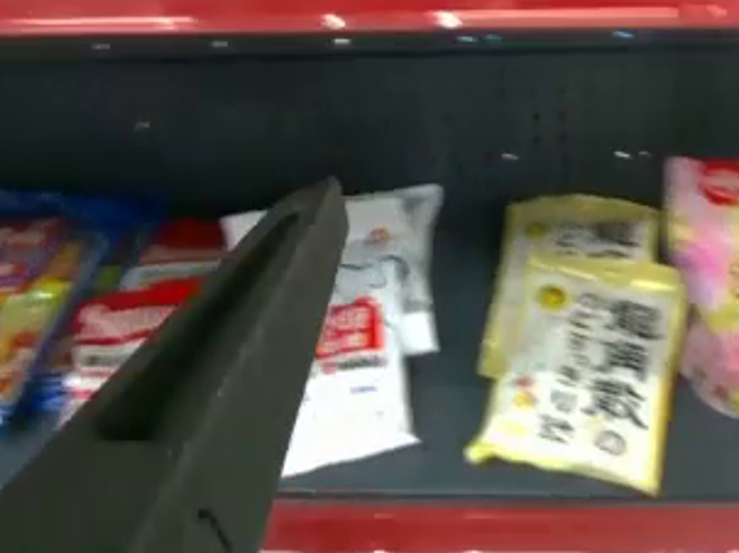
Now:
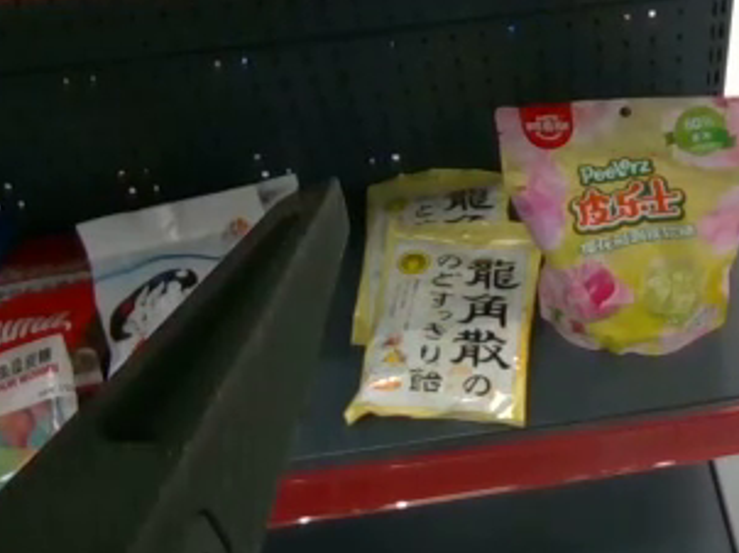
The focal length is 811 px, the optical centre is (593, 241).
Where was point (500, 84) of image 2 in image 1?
[662, 115]
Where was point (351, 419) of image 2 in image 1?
[474, 460]
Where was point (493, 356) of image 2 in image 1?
[629, 412]
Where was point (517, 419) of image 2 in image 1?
[649, 486]
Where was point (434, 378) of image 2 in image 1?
[565, 427]
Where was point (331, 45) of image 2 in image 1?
[494, 60]
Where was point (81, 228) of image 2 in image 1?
[228, 220]
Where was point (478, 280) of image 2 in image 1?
[618, 325]
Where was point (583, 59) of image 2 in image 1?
out of view
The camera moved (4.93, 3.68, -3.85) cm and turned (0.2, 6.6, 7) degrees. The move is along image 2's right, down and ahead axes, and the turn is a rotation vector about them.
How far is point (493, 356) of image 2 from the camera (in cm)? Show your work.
Same point in image 1: (629, 412)
Lens distortion: small
With the camera's turn undone = (629, 412) rotated by (-0.2, -6.6, -7) degrees = (556, 415)
Parallax in x = 556 - 493 = 63 px
Pixels from centre = 556 - 593 = -37 px
Depth = (focal length * move right - pixels from centre * move ahead) / parallax = (811 * 4.93 - (-37) * (-3.85)) / 63 = (3998.23 - 142.45) / 63 = 3855.78 / 63 = 61.2 cm
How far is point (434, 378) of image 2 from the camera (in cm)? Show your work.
Same point in image 1: (565, 427)
Lens distortion: small
With the camera's turn undone = (565, 427) rotated by (-0.2, -6.6, -7) degrees = (494, 439)
Parallax in y = 439 - 378 = 61 px
Pixels from centre = 439 - 241 = 198 px
Depth = (focal length * move down - pixels from centre * move ahead) / parallax = (811 * 3.68 - 198 * (-3.85)) / 61 = (2984.48 - (-762.3)) / 61 = 3746.78 / 61 = 61.4 cm
